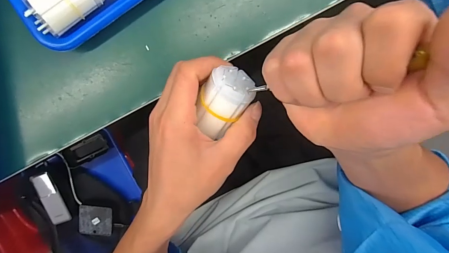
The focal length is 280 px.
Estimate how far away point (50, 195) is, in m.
0.617
